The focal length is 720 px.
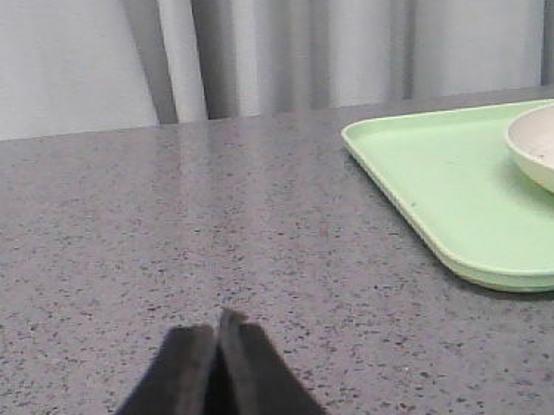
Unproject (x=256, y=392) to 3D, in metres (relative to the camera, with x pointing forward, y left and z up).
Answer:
(0.089, 0.003, -0.023)

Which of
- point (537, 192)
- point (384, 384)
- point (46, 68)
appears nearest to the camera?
point (384, 384)

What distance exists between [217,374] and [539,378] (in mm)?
197

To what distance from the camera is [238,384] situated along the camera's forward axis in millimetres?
92

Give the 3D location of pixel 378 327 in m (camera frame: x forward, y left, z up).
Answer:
(0.304, -0.042, -0.049)

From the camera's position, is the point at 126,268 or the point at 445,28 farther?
the point at 445,28

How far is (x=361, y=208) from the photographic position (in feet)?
1.397

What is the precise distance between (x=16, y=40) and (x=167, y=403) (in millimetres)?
571

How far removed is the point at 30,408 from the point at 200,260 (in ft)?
0.427

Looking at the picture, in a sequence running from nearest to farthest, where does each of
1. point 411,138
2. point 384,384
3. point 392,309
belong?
point 384,384
point 392,309
point 411,138

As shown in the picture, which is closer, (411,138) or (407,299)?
(407,299)

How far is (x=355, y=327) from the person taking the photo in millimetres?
305

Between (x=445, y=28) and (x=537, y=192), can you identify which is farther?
(x=445, y=28)

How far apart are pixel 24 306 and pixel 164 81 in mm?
338

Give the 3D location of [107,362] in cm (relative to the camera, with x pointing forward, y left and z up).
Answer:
(28.9, 6.9, -6.3)

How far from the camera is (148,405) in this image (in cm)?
8.5

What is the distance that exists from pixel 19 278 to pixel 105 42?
0.968 feet

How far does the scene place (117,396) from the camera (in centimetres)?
26.6

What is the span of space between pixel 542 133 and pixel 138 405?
0.446 meters

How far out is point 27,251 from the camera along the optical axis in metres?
0.397

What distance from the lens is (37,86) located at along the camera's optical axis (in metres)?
0.610

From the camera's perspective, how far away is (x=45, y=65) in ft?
1.981

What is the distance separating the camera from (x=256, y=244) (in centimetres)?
38.8
